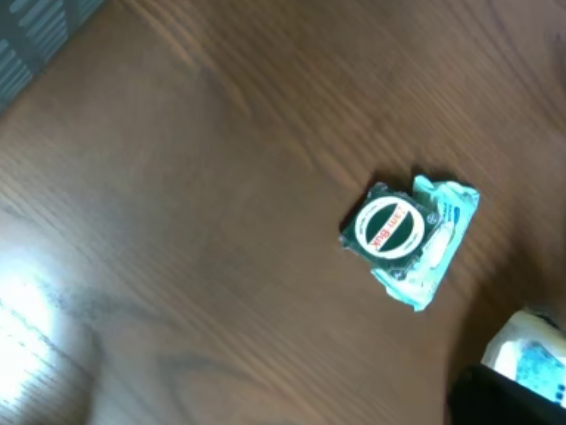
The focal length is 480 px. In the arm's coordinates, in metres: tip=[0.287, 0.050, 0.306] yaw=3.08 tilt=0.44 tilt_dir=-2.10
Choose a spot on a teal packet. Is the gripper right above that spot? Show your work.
Teal packet: at (442, 201)
Spot straight below the gripper: (136, 237)
Gap right in the picture: about 0.266 m
Gap up in the picture: about 0.032 m
Picture right, in the arm's axes = (cos(yaw), sin(yaw)) = (cos(3.08), sin(3.08)) = (-0.998, 0.062)
Picture up, in the arm's axes = (-sin(yaw), cos(yaw)) = (-0.062, -0.998)
Move = gap right * picture right + gap up * picture up = 0.266 * (-0.998, 0.062) + 0.032 * (-0.062, -0.998) = (-0.267, -0.015) m
New position = tip + move = (0.287, 0.050) + (-0.267, -0.015) = (0.020, 0.035) m
Length of the move = sqrt((-0.267)^2 + (-0.015)^2) = 0.267 m
Lined up (within 0.02 m)? 0.267 >= 0.02, so no
